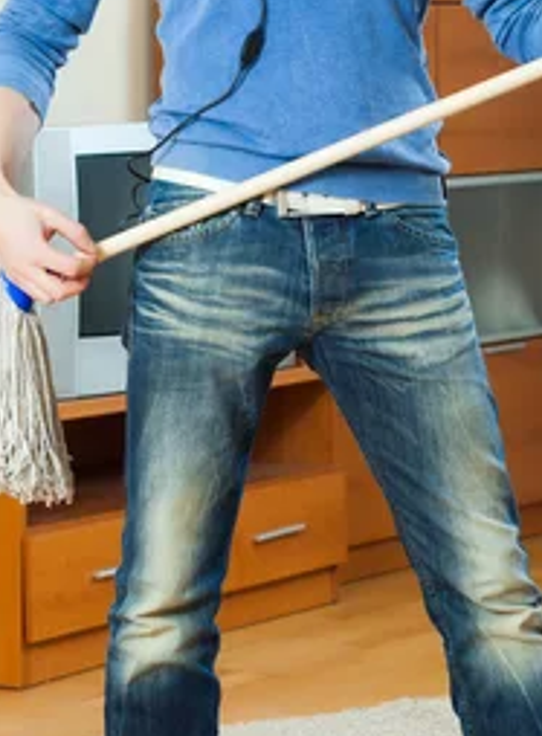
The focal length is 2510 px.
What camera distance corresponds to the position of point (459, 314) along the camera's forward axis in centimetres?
261

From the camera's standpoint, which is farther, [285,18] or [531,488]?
[531,488]

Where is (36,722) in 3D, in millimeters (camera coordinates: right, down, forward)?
(-369, 558, 4004)

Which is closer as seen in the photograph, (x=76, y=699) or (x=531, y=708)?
(x=531, y=708)

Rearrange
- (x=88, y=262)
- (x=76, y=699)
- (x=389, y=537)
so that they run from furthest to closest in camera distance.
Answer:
(x=389, y=537), (x=76, y=699), (x=88, y=262)

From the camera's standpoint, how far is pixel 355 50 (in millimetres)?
2510

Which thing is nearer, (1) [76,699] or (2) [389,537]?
(1) [76,699]

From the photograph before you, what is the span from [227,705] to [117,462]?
3.17 feet

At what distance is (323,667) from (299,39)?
2030 millimetres

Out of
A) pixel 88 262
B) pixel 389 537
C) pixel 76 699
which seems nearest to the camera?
pixel 88 262

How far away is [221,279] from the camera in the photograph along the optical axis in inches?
100

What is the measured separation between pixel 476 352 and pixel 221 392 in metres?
0.28

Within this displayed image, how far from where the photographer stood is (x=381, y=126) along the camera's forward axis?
7.97 feet

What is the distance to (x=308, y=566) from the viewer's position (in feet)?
15.8

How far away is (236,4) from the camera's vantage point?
252 centimetres

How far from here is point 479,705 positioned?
8.61 ft

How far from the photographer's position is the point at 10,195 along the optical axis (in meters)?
2.46

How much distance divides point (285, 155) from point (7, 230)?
29cm

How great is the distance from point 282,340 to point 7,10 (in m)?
0.45

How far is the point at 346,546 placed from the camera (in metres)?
4.95

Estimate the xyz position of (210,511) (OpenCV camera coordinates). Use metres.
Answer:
(-0.06, 0.15, 2.61)

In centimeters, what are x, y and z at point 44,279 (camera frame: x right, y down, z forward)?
(-22, -9, 243)

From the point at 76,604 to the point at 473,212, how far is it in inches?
62.5
